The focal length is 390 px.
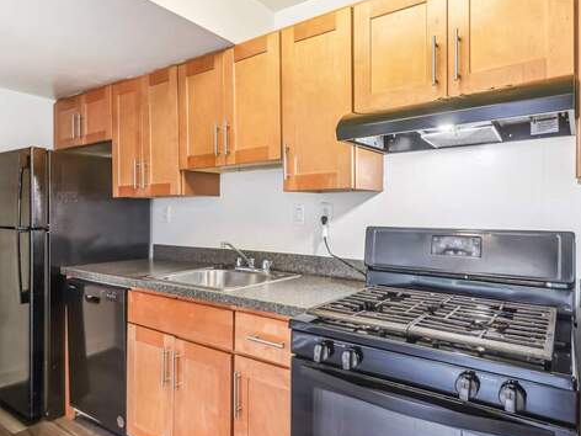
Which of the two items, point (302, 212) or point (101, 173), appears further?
point (101, 173)

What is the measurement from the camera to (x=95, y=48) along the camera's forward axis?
214 cm

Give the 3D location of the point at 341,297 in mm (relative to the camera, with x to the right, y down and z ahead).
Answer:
(201, 310, 1502)

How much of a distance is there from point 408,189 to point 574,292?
0.77m

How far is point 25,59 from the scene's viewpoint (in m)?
2.36

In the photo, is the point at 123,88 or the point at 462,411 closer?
the point at 462,411

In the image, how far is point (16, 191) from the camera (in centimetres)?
245

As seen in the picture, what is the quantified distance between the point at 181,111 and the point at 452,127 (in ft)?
4.97

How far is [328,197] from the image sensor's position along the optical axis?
2.04 meters

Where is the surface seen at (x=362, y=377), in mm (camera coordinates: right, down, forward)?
(210, 461, 1104)

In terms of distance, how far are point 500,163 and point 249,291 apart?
3.77 feet

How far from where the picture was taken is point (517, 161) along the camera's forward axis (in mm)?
1491

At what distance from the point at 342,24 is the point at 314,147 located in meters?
0.52

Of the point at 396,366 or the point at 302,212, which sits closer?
the point at 396,366

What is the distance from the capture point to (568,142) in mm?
1384

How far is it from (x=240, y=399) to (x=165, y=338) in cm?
52

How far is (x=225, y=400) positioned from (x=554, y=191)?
1.52 metres

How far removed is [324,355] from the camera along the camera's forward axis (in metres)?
1.19

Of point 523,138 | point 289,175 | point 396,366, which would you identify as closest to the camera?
point 396,366

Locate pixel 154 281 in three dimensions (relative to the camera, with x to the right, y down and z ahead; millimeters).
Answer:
(-636, 302, 1901)

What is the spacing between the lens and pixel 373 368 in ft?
3.57

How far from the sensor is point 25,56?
2308 millimetres

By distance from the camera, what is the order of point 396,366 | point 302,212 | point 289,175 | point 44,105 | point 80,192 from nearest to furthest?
1. point 396,366
2. point 289,175
3. point 302,212
4. point 80,192
5. point 44,105
